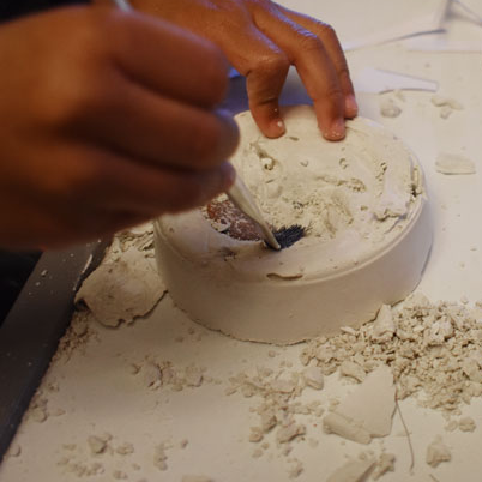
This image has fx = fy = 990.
Range to the round plaster disc (centimeters)? Leave out the unit. -> 52.3
What is the distance between the plaster debris pile at 431,351 and the plaster chunk at 121,289, measured point to point (centimeters)? Leave out the unit. -> 17.5
How far is the plaster chunk at 121,289 from where the picture was taken (centimeters)? Leave out the unit. -> 55.7
Please report the distance between the lens and the plaster debris pile at 431,351. Use centimeters. Leave out the unit. -> 52.1
For this image, is the camera closer to the spot at 457,366 or not, when compared with the spot at 149,137? -> no
What depth would a depth sensor at the camera report for the spot at 116,329 (centimeters)? Leave out the unit. -> 54.6
What depth would a depth sensor at the camera report for the spot at 233,52 (centimeters)? Leave out the unit. -> 58.8
Can you estimate how far the round plaster disc at 333,247 is from the spot at 233,52 (centimeters)? Leave out the unit. -> 14.2
